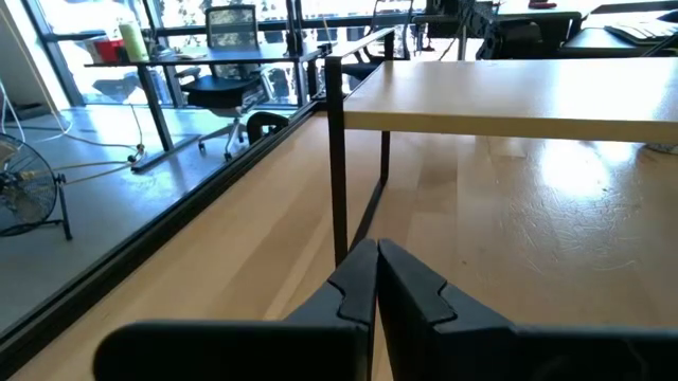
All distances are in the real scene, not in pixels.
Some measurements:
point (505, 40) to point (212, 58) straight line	75 inches
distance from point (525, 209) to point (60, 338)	17 inches
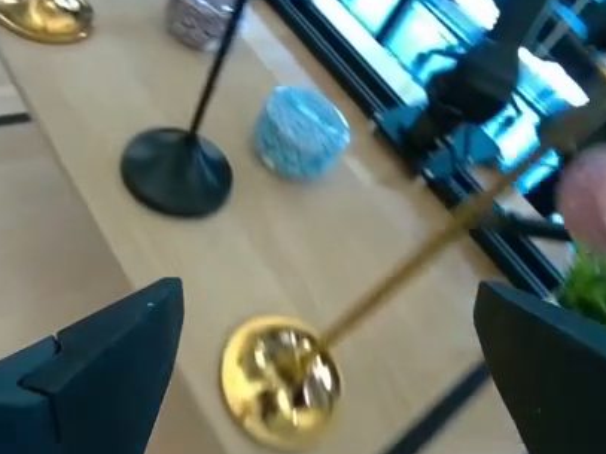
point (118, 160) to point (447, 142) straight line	20 inches
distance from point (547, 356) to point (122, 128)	11 inches
